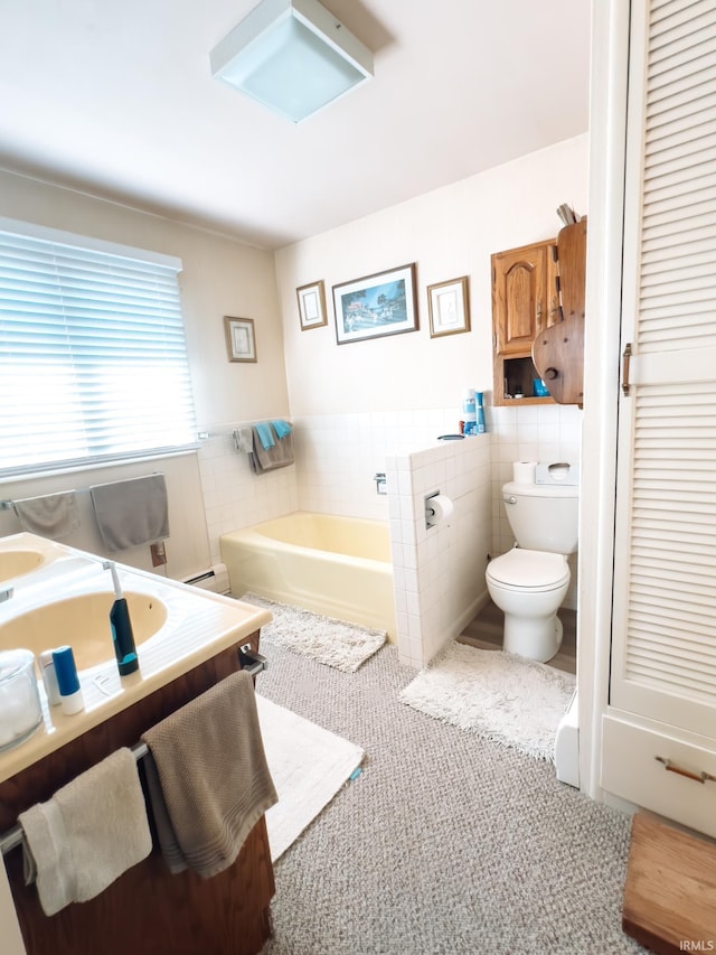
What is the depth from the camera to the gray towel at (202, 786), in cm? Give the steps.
Opposite edges: (190, 701), (225, 870)
True size across the line of sight: about 32.1 cm
Size in pixels = sqrt((225 - 190)^2 + (870 - 701)^2) = 173 px
Focal length: about 430 px
Distance from the camera = focal length * true size / size in pixels = 430 * 32.1 / 173 = 79.8 cm
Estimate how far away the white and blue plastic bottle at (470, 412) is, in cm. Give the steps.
Opposite edges: (468, 390), (470, 435)
True size across the line of sight: about 26.6 cm
Size in pixels = sqrt((470 - 468)^2 + (435 - 390)^2) = 45 px
Distance from the camera = focal length * true size / size in pixels = 430 * 26.6 / 45 = 254.2 cm
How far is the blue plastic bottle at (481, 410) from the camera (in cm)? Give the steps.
Opposite edges: (479, 391), (481, 434)
True size across the line of sight: about 25.1 cm
Size in pixels = sqrt((481 - 479)^2 + (434 - 391)^2) = 43 px
Distance from the camera = focal length * true size / size in pixels = 430 * 25.1 / 43 = 251.0 cm
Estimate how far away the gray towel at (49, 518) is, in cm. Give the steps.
Opposite edges: (12, 508), (78, 508)
True size across the line of sight: about 33.0 cm
Size in pixels = 78 - 12 = 66 px
Distance from the camera = focal length * true size / size in pixels = 430 * 33.0 / 66 = 215.0 cm
